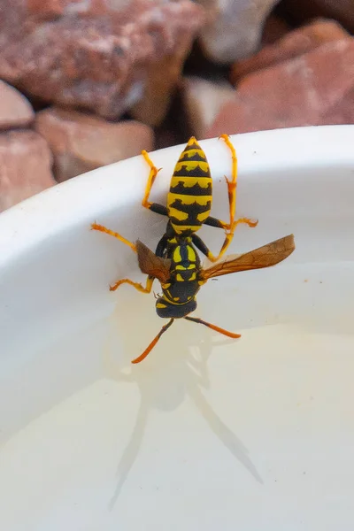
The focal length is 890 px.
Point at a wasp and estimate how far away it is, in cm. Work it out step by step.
Location: (187, 241)
Opposite edges: (142, 359), (222, 134)
Apparent size = √((222 − 142)² + (359 − 134)²) = 239 px
Physical size ≈ 2.2 cm
Depth = focal length × physical size ÷ apparent size = 890 × 2.2 ÷ 239 = 8.2 cm
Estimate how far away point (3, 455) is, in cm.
8.7
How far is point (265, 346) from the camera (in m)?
0.097
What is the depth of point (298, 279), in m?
0.096
